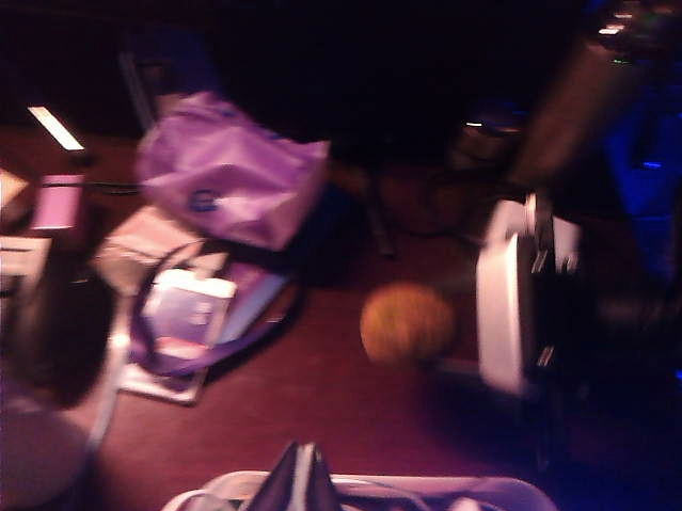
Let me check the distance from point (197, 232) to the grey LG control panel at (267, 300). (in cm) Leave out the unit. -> grey LG control panel not visible
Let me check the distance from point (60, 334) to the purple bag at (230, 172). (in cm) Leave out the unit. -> 17.4
